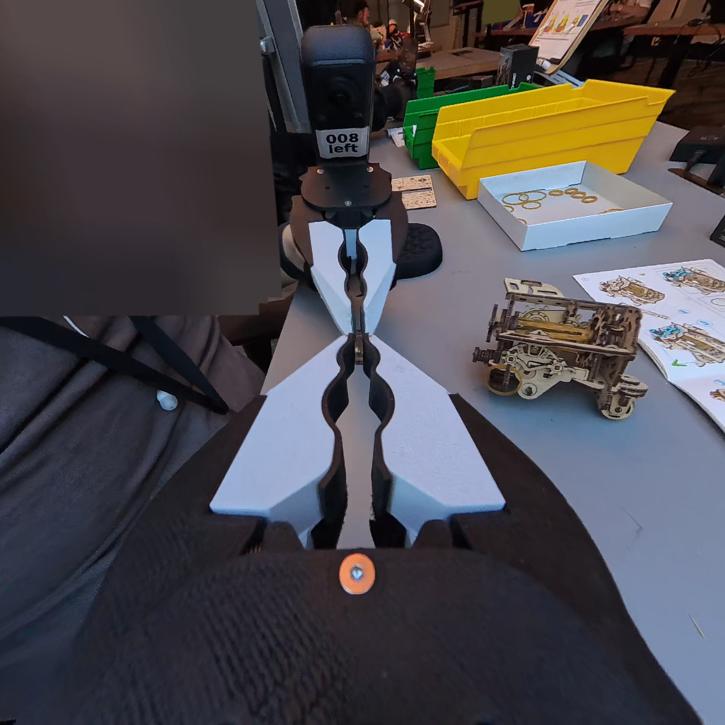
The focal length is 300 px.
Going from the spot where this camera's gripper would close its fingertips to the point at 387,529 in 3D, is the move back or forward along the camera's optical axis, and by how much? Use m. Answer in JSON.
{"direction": "forward", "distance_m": 0.042}

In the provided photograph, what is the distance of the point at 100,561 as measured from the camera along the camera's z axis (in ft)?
0.693

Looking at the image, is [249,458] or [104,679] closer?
[104,679]

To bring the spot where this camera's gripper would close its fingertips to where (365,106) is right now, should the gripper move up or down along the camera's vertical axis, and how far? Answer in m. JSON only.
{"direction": "up", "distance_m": 0.156}

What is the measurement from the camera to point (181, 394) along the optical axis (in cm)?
24.5

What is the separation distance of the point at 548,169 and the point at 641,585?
555 millimetres

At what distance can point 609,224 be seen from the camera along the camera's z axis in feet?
1.218

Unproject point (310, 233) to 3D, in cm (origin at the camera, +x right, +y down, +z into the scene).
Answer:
(-3.9, -9.7, 22.8)

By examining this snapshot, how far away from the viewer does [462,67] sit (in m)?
1.384

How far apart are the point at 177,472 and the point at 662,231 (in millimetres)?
553

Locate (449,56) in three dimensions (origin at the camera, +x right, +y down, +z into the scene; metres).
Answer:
(0.529, -1.857, 1.848)

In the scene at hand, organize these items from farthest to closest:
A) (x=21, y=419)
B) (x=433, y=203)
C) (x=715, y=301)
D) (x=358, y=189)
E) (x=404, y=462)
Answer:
1. (x=433, y=203)
2. (x=715, y=301)
3. (x=358, y=189)
4. (x=21, y=419)
5. (x=404, y=462)

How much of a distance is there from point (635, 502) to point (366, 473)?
0.554 ft

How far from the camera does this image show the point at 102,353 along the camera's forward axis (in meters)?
0.201

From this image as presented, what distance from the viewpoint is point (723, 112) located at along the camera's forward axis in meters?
2.418

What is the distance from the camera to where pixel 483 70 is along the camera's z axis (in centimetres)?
138.7

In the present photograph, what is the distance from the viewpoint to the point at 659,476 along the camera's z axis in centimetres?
19.5

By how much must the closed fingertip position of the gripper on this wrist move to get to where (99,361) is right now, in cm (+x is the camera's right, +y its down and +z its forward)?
(-17.3, 1.3, 4.8)

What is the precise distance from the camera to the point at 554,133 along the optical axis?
45.3cm

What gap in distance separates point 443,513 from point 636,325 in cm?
20.7

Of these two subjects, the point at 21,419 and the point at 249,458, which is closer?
the point at 249,458

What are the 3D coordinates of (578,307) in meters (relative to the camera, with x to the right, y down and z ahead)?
(0.157, -0.040, 0.221)

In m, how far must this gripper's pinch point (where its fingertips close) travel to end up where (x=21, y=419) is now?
0.197

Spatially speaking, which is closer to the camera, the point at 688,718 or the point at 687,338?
the point at 688,718

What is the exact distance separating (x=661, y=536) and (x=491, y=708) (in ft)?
0.702

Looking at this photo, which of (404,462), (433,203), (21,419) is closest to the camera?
(404,462)
